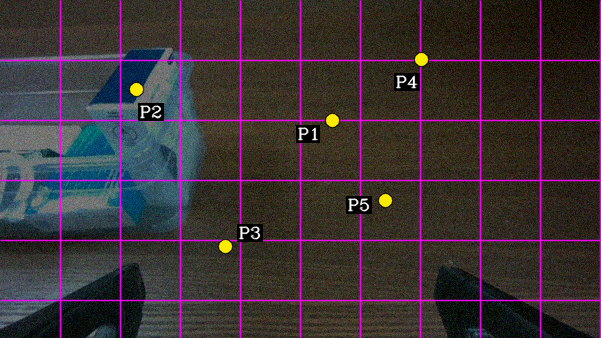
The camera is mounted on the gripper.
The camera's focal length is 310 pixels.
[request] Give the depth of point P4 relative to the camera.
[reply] 43.1 cm
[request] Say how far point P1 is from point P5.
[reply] 12.1 cm
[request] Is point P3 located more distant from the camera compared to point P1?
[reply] No
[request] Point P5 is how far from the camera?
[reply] 27.2 cm
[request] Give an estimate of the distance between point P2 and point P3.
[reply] 13.4 cm
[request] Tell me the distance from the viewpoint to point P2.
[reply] 20.1 cm
